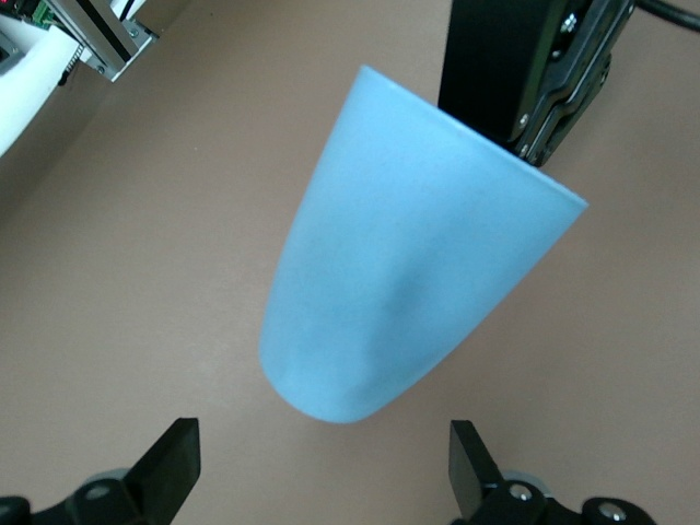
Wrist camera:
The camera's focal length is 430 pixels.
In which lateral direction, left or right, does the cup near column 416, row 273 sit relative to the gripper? Right.
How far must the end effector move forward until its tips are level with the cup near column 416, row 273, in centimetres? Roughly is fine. Approx. 4cm.
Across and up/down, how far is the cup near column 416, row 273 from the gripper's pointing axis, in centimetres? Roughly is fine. Right: 4cm, then up: 6cm.
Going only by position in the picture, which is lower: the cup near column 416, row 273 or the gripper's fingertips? The gripper's fingertips.
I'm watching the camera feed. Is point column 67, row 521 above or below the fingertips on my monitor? Below.
